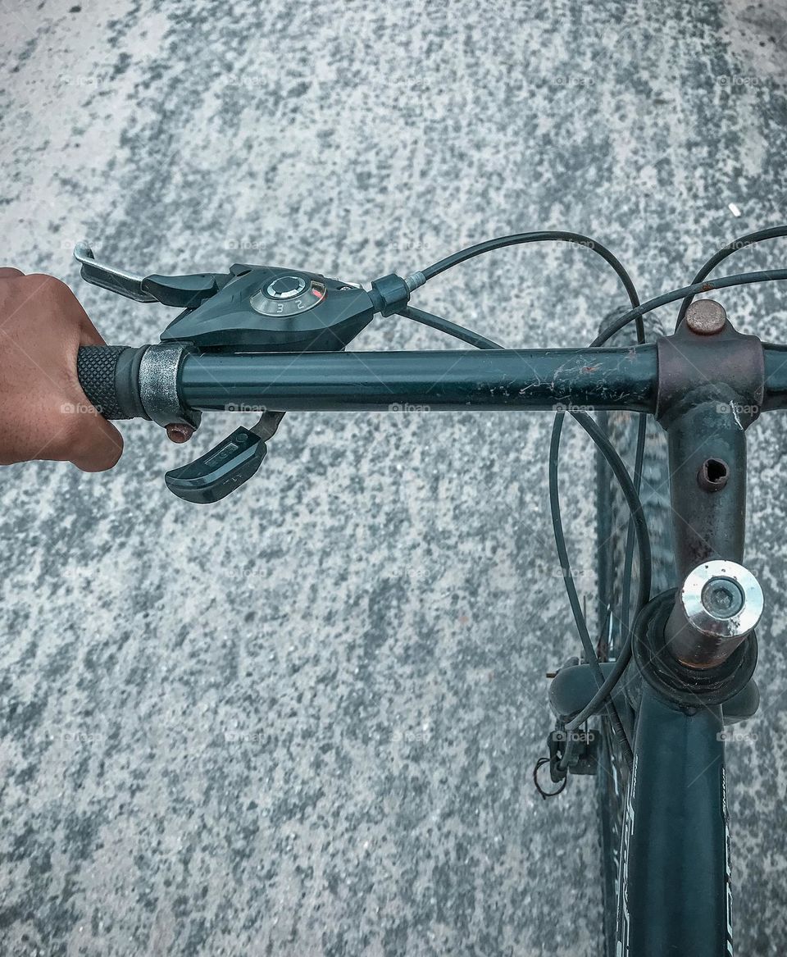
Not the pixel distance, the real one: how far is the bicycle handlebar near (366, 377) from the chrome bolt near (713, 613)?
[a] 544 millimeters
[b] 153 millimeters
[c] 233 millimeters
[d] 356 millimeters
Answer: b
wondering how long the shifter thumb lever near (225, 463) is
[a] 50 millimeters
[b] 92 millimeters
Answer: a
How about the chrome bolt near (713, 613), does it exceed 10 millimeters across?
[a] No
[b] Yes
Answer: b
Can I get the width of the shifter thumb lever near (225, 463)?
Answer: 17 millimeters.
